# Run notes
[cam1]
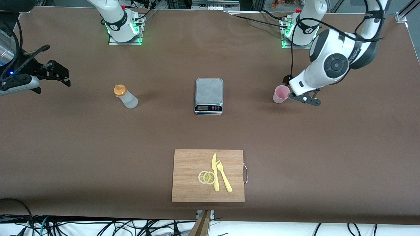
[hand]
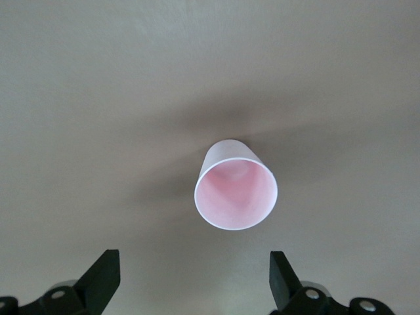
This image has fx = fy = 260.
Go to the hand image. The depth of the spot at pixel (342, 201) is 33.3 centimetres.
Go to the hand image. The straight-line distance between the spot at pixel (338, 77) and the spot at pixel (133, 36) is 21.8 centimetres.
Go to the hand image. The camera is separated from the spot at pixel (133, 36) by 25.1 centimetres.
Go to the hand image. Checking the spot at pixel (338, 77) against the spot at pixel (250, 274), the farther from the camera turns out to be the spot at pixel (250, 274).
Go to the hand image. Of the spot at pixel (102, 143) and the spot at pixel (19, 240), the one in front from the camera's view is the spot at pixel (102, 143).
